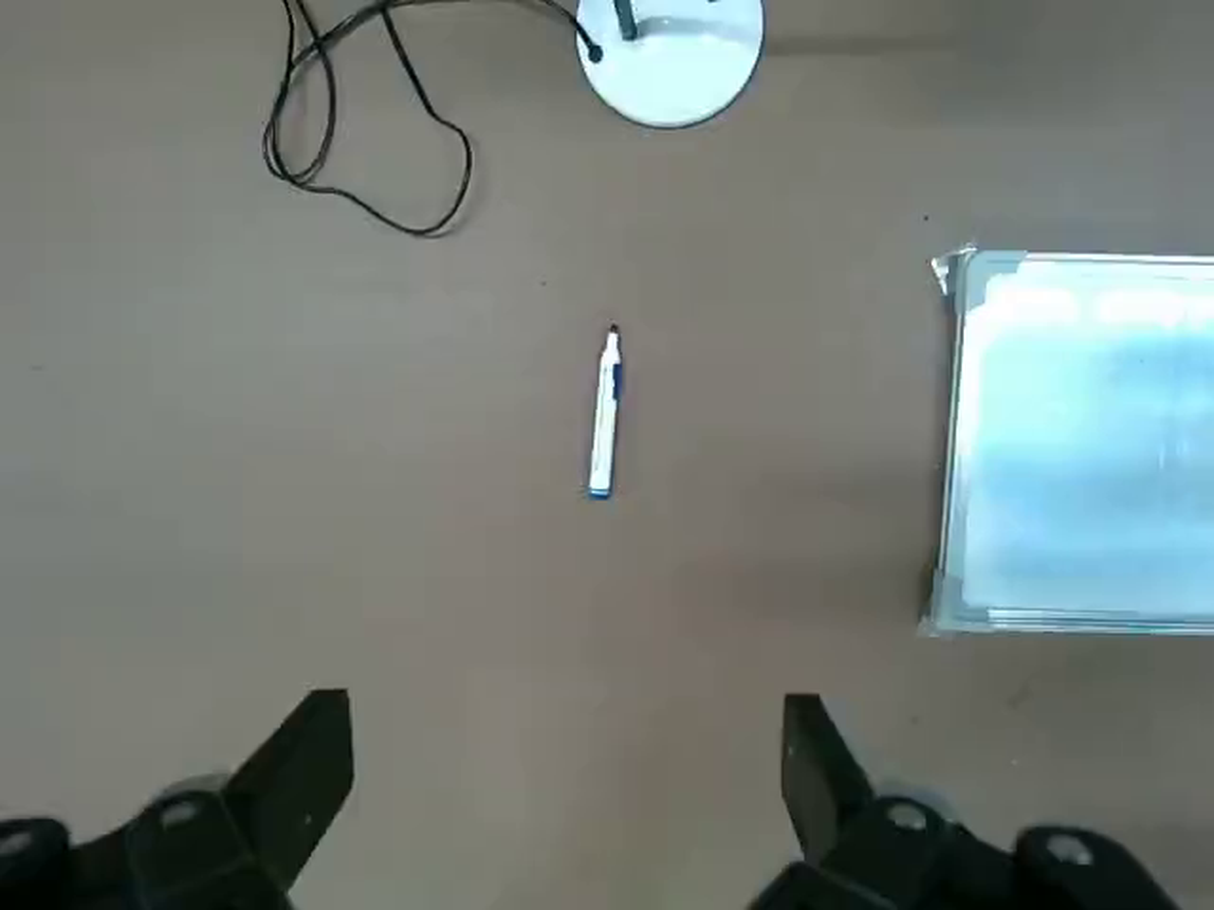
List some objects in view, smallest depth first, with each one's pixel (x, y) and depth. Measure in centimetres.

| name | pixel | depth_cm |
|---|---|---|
| white round lamp base | [687, 61] | 54.8 |
| black cable | [306, 46] | 56.3 |
| clear plastic container | [1080, 484] | 57.0 |
| white marker pen | [609, 376] | 57.7 |

